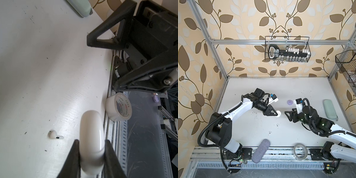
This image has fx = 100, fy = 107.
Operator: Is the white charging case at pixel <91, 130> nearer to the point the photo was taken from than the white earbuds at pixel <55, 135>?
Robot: yes
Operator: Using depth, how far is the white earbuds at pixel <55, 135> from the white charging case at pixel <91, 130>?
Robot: approximately 18cm
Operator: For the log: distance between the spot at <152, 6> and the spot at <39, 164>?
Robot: approximately 32cm
